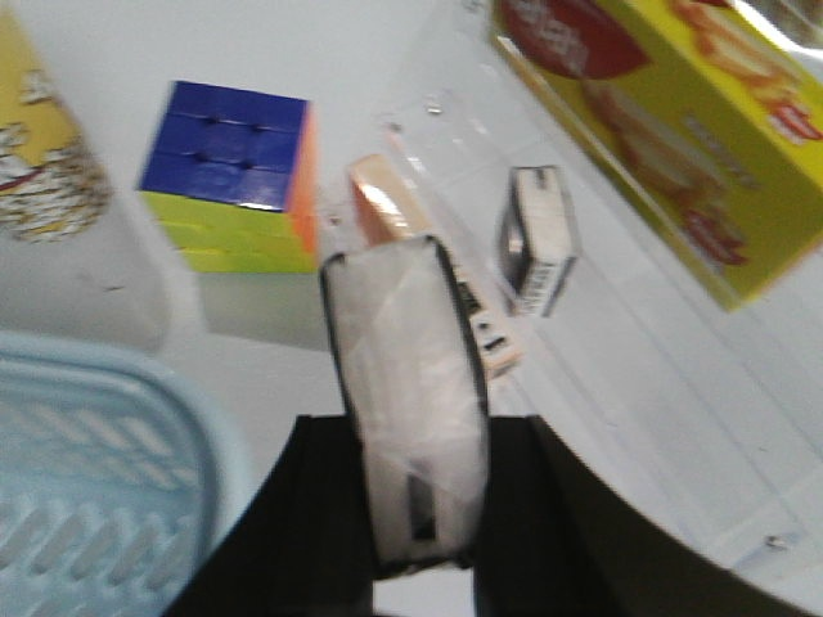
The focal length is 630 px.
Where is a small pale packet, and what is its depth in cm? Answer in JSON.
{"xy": [536, 237], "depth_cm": 30.8}
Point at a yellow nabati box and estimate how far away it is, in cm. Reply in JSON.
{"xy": [669, 116], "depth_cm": 26.6}
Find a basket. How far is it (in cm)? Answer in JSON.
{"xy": [89, 463], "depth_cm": 32.9}
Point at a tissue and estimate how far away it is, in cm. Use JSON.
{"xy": [408, 384], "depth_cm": 9.3}
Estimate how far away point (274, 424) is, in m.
0.410
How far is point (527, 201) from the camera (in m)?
0.316
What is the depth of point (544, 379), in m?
0.434
